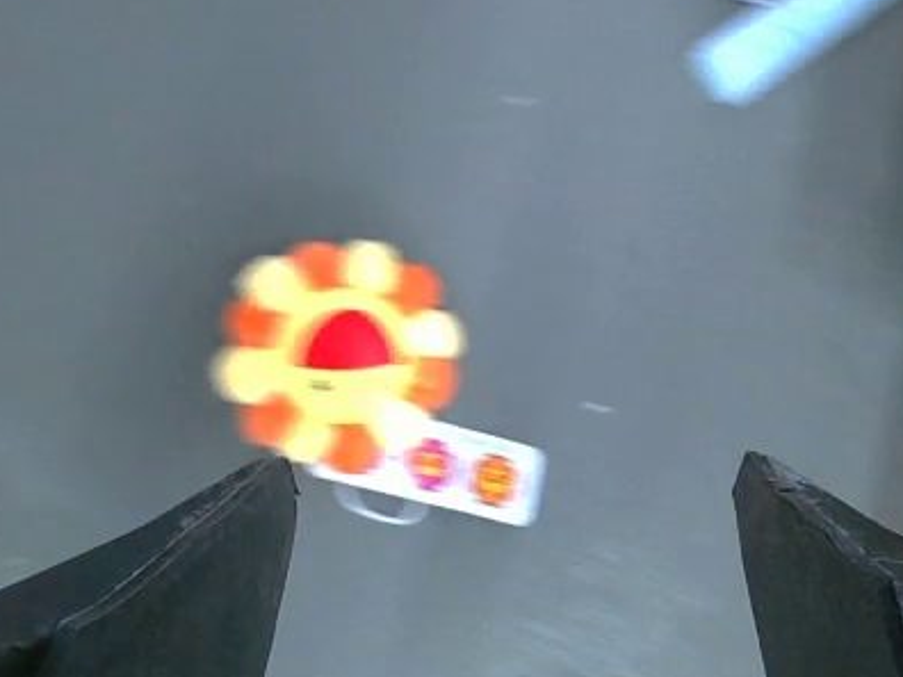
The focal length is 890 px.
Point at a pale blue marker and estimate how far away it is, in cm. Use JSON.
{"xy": [755, 51], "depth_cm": 31.2}
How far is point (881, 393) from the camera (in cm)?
32.9
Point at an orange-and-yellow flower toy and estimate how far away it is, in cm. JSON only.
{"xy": [336, 365], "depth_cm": 25.6}
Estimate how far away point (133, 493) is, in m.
0.258
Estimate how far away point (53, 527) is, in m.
0.251
